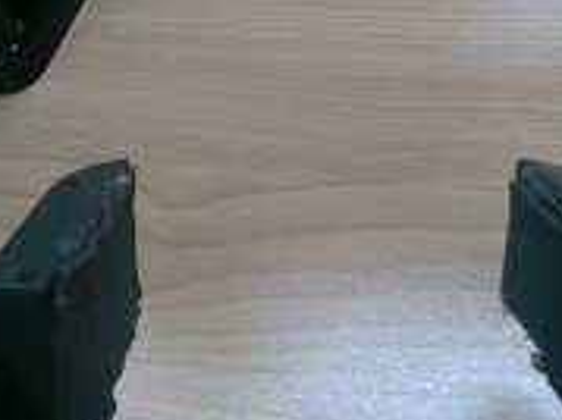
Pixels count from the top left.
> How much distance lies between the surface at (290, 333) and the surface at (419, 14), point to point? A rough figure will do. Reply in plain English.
As the crow flies, the surface at (290, 333) to the surface at (419, 14) is 11 centimeters.
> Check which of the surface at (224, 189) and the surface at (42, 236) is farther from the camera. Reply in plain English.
Seen from the camera, of the surface at (224, 189) and the surface at (42, 236) the further one is the surface at (224, 189).
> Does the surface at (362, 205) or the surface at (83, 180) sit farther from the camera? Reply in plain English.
Given the surface at (362, 205) and the surface at (83, 180), the farther one from the lens is the surface at (362, 205).
